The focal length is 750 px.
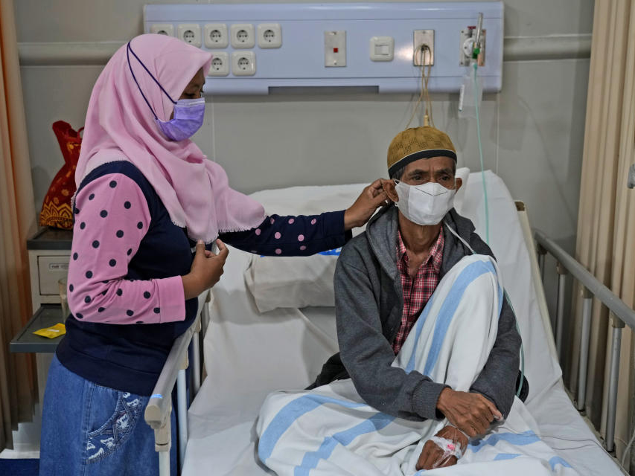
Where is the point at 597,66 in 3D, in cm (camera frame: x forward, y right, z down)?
(263, 99, -61)

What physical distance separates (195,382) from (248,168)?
0.95 metres

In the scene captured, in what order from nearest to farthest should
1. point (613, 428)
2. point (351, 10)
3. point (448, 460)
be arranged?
point (448, 460), point (613, 428), point (351, 10)

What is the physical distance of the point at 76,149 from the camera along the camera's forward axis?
2.57 metres

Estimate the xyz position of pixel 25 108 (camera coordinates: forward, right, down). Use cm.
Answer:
(287, -112, -50)

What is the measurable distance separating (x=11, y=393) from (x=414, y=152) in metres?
1.82

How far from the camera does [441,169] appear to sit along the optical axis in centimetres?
197

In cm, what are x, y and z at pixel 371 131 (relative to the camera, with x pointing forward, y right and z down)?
(289, 21, -42)

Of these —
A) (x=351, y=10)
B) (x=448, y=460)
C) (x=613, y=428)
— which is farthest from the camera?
(x=351, y=10)

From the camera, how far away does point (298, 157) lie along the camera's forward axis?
293cm

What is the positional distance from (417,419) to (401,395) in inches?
3.5

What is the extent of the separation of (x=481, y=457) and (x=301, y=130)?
1.57 meters

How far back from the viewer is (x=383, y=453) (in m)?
1.80

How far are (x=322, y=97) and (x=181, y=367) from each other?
139cm

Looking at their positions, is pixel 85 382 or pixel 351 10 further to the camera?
pixel 351 10

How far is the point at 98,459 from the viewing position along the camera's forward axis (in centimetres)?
170

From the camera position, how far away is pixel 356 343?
75.5 inches

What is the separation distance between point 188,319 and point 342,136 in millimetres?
1298

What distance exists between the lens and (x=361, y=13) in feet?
8.95

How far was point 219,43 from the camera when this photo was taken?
108 inches

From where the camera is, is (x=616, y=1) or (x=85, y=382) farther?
(x=616, y=1)

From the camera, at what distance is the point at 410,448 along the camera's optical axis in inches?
71.4

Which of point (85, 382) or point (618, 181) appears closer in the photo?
point (85, 382)
